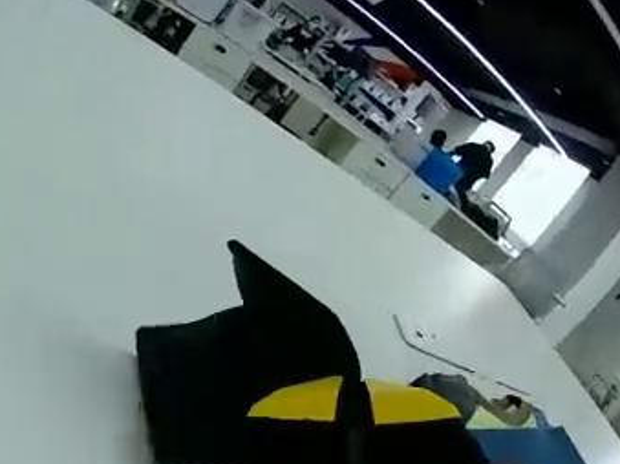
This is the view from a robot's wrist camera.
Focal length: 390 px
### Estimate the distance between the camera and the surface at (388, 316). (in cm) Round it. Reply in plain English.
The surface at (388, 316) appears at a camera distance of 41 cm.

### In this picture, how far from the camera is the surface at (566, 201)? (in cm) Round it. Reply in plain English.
The distance from the camera to the surface at (566, 201) is 444 cm.

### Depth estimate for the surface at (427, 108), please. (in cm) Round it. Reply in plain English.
The distance between the lens and the surface at (427, 108) is 475 cm.

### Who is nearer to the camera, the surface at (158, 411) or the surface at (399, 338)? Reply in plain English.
From the camera's viewpoint, the closer of the surface at (158, 411) and the surface at (399, 338) is the surface at (158, 411).

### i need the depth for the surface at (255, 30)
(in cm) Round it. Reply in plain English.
From the lens, the surface at (255, 30) is about 180 cm away.

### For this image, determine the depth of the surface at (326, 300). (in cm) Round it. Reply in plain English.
The distance from the camera to the surface at (326, 300) is 36 cm.

